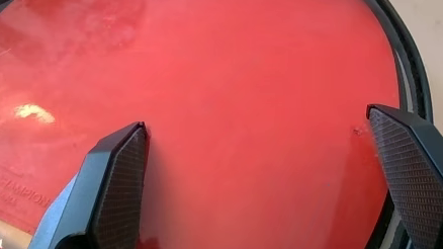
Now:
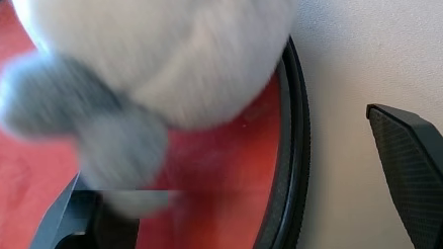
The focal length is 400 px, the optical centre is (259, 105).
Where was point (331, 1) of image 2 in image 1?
out of view
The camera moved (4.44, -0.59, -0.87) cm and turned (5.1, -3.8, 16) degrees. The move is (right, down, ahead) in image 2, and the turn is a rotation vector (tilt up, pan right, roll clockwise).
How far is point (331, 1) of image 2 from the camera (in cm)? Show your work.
Match in image 1: out of view, so can't triangulate
Depth by eye ≈ 17.8 cm
